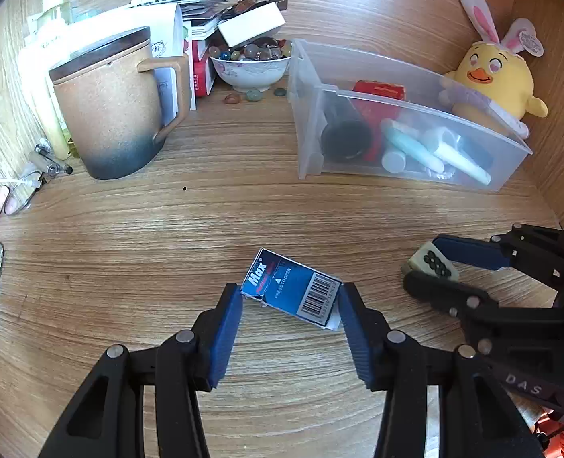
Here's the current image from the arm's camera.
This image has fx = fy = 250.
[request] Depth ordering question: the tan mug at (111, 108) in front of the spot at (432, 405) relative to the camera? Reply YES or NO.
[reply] NO.
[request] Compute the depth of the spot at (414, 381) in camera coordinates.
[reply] Around 5.3 cm.
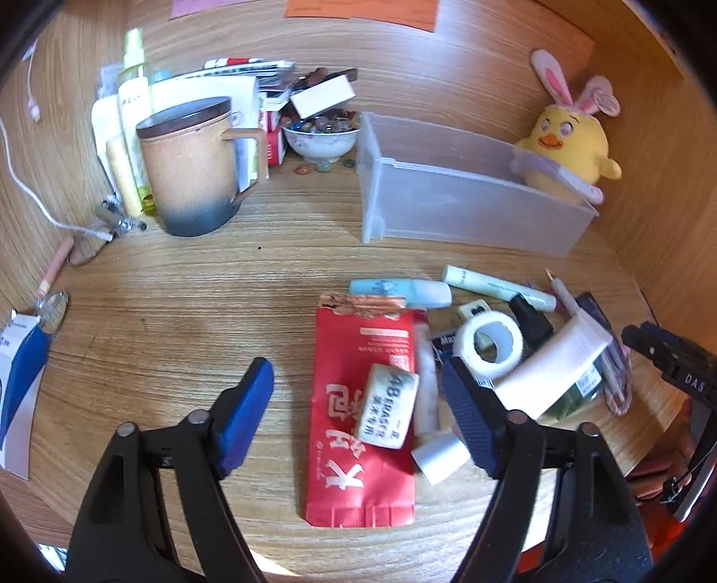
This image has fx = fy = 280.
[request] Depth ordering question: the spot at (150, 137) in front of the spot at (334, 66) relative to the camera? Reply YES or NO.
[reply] YES.
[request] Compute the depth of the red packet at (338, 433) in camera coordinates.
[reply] Around 12.6 cm.
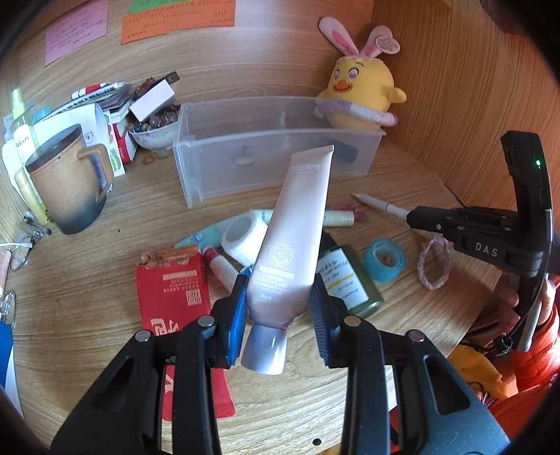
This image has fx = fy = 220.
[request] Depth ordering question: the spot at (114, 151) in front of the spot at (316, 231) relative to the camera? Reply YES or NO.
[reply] NO.
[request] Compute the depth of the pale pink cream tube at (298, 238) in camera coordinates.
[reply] Around 11.9 cm.
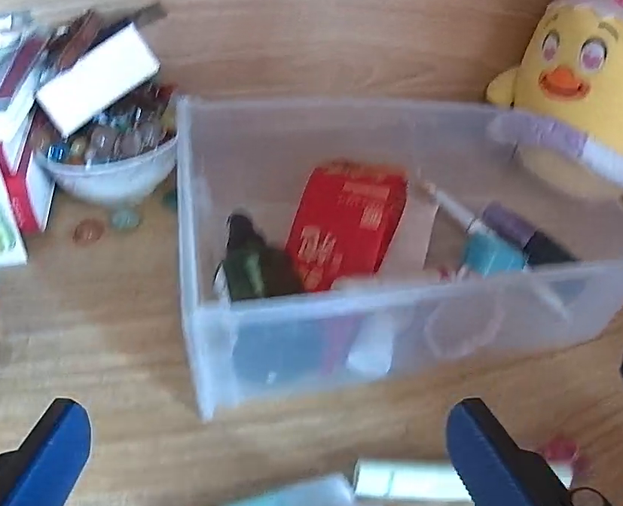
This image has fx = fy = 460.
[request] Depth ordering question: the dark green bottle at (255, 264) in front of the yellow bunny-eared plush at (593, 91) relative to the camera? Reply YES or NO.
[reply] YES.
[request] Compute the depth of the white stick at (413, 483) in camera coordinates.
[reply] Around 17.6 cm.
